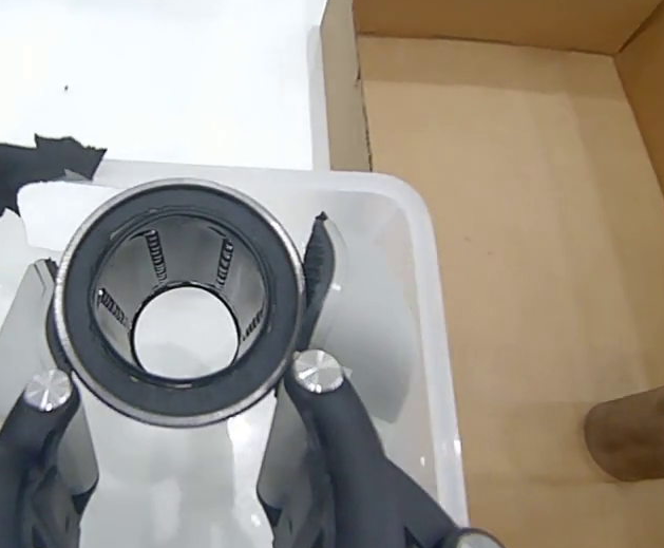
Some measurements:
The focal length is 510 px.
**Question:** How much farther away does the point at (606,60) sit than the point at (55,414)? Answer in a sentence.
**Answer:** The point at (606,60) is more remote from the camera than the point at (55,414) by 30.7 cm.

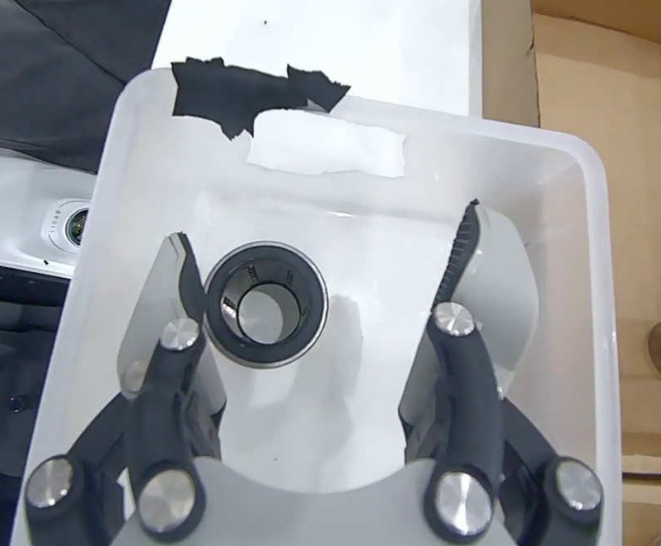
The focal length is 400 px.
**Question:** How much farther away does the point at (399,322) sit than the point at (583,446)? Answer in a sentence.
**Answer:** The point at (399,322) is more remote from the camera than the point at (583,446) by 9.2 cm.

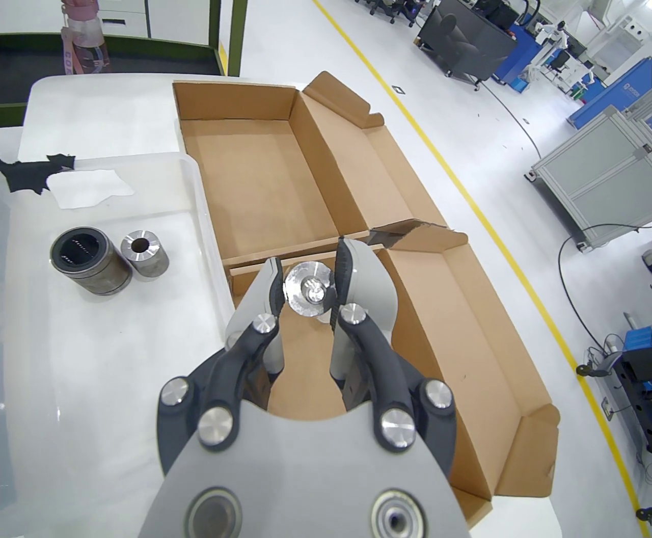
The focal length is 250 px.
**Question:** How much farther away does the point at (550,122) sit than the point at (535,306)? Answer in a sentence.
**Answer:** The point at (550,122) is more remote from the camera than the point at (535,306) by 232.8 cm.

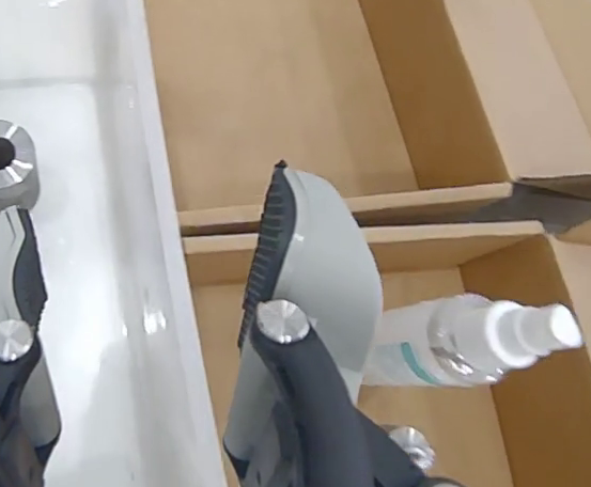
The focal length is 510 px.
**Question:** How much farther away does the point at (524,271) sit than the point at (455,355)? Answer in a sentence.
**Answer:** The point at (524,271) is more remote from the camera than the point at (455,355) by 9.4 cm.

